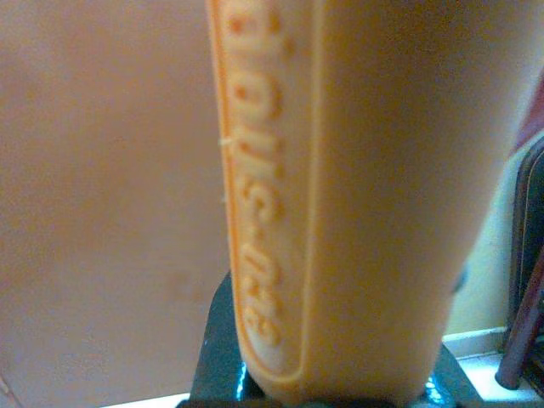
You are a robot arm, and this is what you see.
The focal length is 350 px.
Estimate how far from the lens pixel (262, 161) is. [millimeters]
about 53 millimetres
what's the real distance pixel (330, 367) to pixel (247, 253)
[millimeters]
about 26 millimetres
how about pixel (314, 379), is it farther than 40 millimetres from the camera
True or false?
true
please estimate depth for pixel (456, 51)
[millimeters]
about 42 millimetres
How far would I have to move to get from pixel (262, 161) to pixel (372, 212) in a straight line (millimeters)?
about 18 millimetres
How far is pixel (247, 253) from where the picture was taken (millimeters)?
about 62 millimetres
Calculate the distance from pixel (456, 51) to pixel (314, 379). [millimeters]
about 57 millimetres
